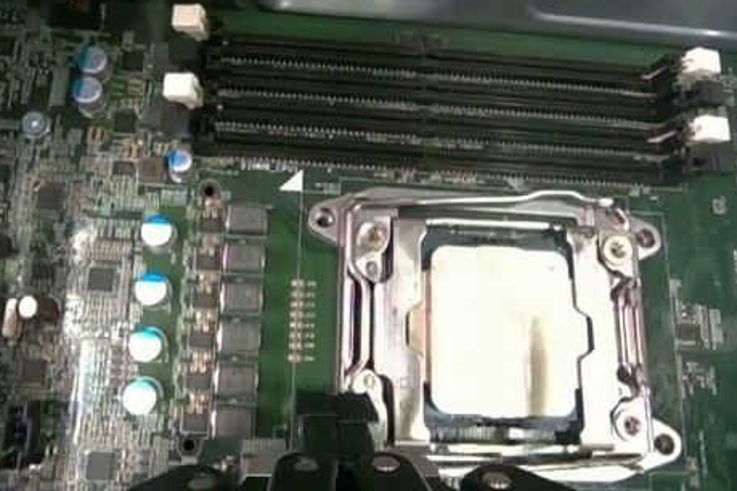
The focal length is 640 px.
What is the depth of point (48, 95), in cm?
18.2
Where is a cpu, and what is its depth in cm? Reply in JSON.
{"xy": [498, 332], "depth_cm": 16.7}
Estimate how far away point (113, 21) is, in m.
0.190
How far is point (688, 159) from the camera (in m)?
0.178
